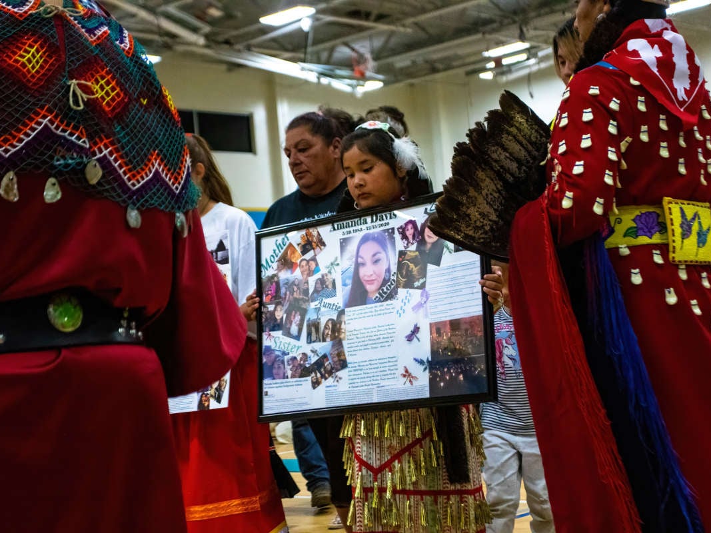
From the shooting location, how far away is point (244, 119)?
523 inches

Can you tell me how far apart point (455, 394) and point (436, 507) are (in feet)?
1.28

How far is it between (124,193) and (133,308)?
209 mm

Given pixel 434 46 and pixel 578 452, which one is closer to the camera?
pixel 578 452

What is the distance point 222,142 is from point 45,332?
462 inches

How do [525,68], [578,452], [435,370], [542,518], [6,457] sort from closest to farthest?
[6,457]
[578,452]
[435,370]
[542,518]
[525,68]

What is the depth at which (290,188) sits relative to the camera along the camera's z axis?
44.6ft

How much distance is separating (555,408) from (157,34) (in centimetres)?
1025

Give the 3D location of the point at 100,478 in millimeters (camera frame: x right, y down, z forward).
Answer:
(-418, 348, 1439)

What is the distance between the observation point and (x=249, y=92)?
1336cm

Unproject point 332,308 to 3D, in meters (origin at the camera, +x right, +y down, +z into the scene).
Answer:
(-0.08, 0.14, 2.84)

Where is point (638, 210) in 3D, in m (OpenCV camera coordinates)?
(0.68, -0.13, 2.09)

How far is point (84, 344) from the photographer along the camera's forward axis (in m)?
1.44

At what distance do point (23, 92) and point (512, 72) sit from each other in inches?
519

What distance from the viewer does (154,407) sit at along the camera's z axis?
1.52 meters

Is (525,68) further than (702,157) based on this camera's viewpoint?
Yes

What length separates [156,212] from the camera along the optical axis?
5.20ft

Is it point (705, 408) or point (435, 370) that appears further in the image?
point (435, 370)

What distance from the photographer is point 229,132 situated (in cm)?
1302

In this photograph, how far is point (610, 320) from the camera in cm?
202

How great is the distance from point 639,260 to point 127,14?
9.87 metres

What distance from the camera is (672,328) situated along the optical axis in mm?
2056

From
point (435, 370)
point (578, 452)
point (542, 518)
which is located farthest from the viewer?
point (542, 518)
